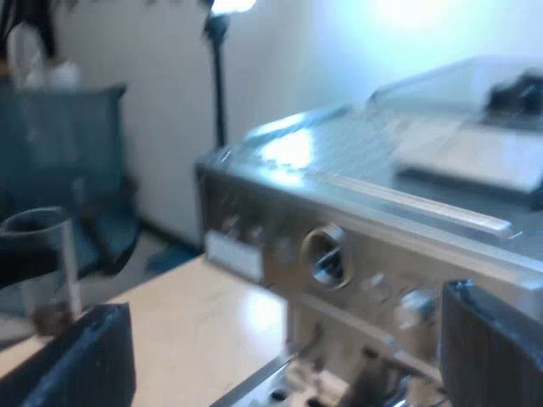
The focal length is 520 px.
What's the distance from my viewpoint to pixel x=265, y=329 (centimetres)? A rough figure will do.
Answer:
Approximately 75 centimetres
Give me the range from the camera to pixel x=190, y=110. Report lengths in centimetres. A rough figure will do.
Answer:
Approximately 190 centimetres
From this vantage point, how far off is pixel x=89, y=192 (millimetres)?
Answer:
Approximately 1741 millimetres
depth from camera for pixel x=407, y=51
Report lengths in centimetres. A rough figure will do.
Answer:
Approximately 124 centimetres
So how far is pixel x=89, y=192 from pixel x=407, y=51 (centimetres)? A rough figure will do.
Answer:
Approximately 111 centimetres
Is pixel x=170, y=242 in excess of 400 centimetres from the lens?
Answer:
No
